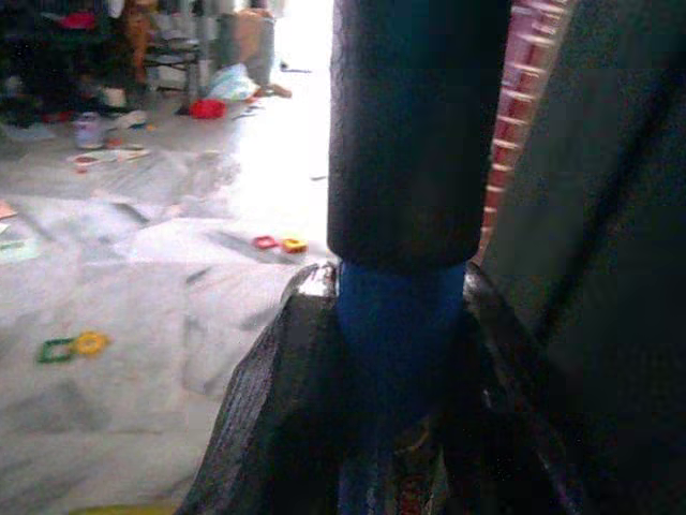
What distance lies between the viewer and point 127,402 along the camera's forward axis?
0.95 meters

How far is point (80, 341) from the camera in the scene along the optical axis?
42.21 inches

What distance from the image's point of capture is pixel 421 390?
7.2 cm

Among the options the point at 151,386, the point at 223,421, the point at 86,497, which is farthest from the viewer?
the point at 151,386

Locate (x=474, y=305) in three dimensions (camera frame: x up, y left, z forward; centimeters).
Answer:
(-0.9, -2.2, 7.3)

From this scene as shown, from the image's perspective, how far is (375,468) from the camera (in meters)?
0.08

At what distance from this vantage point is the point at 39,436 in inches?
34.31

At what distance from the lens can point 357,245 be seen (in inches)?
2.46

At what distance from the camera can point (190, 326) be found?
1.16 m

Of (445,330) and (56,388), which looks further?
(56,388)

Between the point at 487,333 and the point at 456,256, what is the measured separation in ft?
0.05

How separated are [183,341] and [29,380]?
326mm

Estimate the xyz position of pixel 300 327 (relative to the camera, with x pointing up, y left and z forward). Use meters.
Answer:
(-0.012, 0.007, 0.069)

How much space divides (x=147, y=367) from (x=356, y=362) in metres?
1.10

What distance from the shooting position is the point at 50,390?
952 millimetres

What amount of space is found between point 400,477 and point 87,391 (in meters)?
1.08

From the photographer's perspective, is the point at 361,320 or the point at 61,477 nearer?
the point at 361,320

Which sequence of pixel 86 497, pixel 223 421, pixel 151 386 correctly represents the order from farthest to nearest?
pixel 151 386 > pixel 86 497 > pixel 223 421

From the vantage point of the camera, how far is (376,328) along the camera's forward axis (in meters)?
0.07

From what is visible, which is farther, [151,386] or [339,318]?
[151,386]

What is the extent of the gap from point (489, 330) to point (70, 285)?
1411 mm

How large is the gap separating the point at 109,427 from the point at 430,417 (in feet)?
3.33

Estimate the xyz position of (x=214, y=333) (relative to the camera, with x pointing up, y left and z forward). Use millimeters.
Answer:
(-210, 337, 1157)
